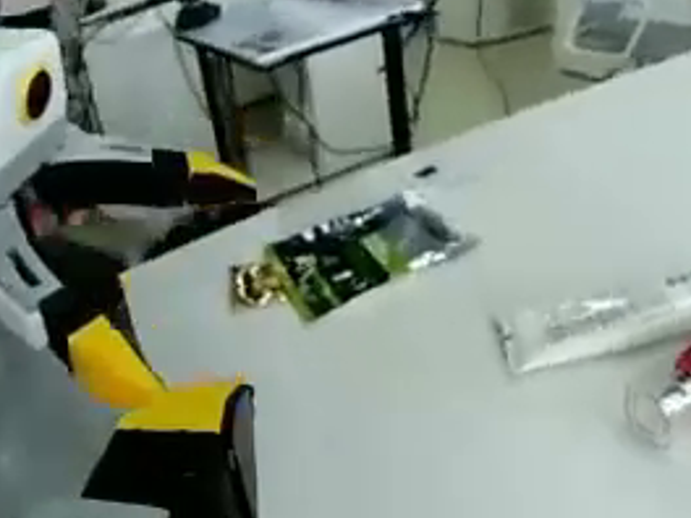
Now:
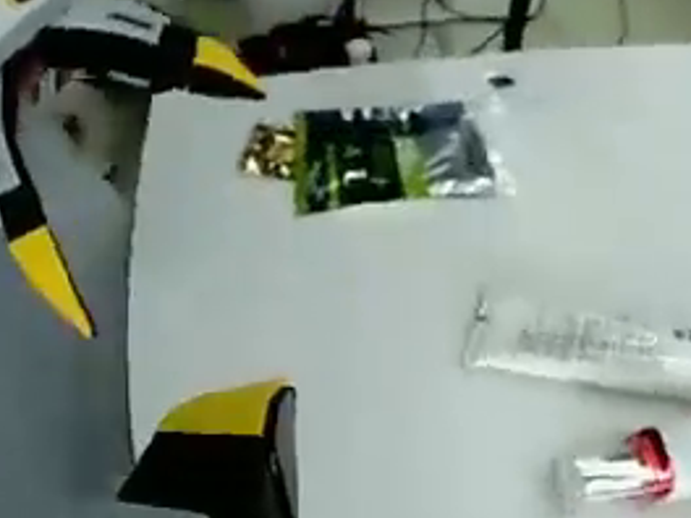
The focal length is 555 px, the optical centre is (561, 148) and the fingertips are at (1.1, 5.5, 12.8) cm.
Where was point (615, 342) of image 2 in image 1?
[626, 308]
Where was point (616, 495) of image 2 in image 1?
out of view
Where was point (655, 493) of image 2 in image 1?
out of view
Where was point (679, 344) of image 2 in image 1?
[675, 289]
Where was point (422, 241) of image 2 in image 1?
[425, 303]
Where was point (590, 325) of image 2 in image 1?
[598, 305]
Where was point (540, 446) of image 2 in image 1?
[605, 404]
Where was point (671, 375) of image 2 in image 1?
[683, 313]
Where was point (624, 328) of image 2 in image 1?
[627, 297]
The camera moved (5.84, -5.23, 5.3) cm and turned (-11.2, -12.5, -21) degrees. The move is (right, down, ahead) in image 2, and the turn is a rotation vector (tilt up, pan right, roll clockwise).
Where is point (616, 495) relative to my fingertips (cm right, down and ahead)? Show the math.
Same point in image 1: out of view, so can't triangulate
Depth ≈ 22.6 cm
Right of the camera ≈ 2.6 cm
Down from the camera ≈ 16.6 cm
Offset = (right, down, depth) - fingertips = (2.6, 16.6, 22.6) - (1.1, 5.5, 12.8) = (1.5, 11.1, 9.8) cm
If I closed now, would that point be between the fingertips? no
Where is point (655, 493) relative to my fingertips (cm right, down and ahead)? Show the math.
Same point in image 1: out of view, so can't triangulate
Depth ≈ 22.4 cm
Right of the camera ≈ 4.4 cm
Down from the camera ≈ 16.4 cm
Offset = (right, down, depth) - fingertips = (4.4, 16.4, 22.4) - (1.1, 5.5, 12.8) = (3.3, 10.9, 9.6) cm
If I closed now, would that point be between the fingertips? no
